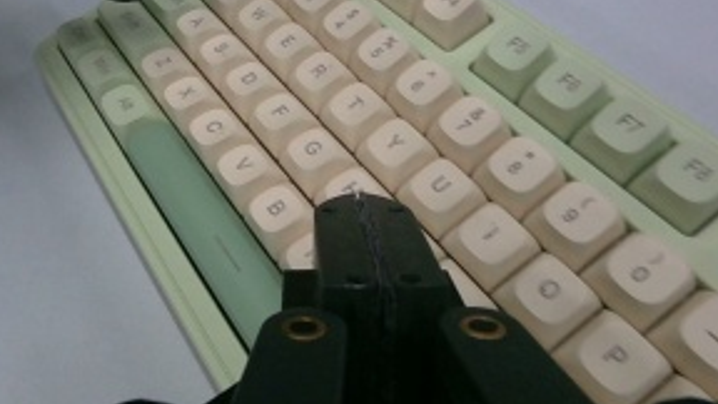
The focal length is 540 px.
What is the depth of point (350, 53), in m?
0.177
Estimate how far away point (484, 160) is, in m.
0.147
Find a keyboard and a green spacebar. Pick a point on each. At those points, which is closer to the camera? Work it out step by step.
Keyboard: at (312, 73), depth ≈ 17.4 cm
Green spacebar: at (228, 258), depth ≈ 14.7 cm
Depths: 14.7 < 17.4
Answer: green spacebar
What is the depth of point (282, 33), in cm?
18.6
